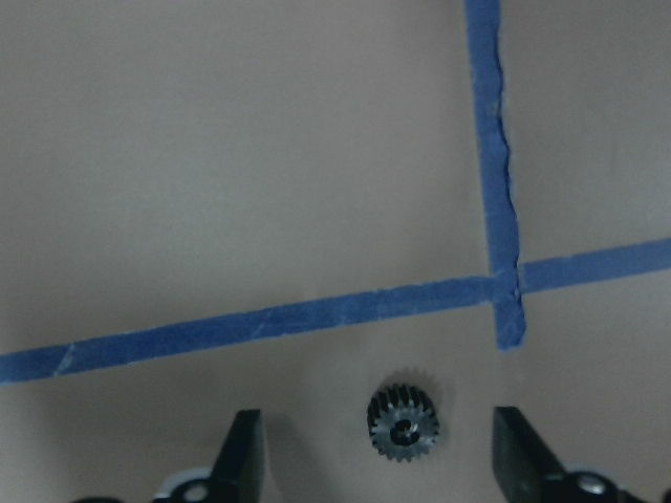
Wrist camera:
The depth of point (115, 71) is 13 cm.
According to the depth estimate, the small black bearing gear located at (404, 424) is 16 cm from the camera.
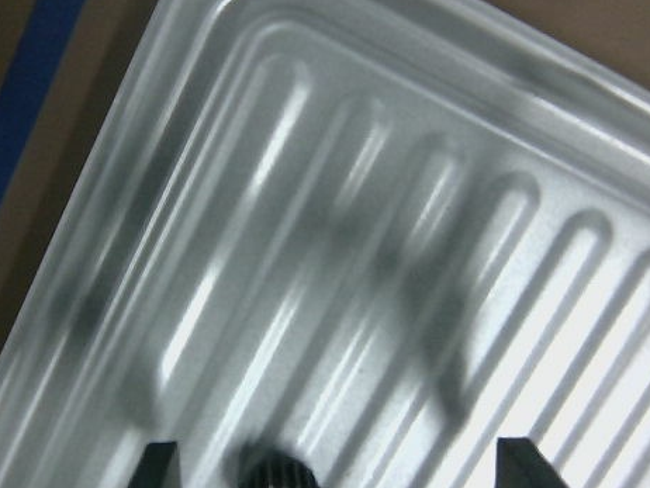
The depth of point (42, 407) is 16 cm.
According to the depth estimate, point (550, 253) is 16 cm from the camera.
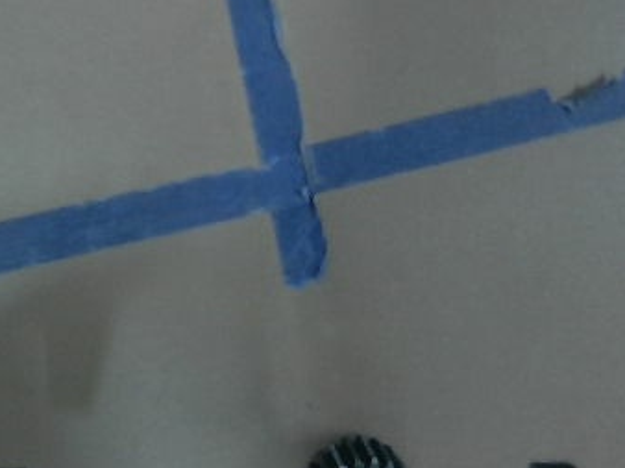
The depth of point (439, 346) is 19 cm.
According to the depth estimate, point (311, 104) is 17 cm from the camera.
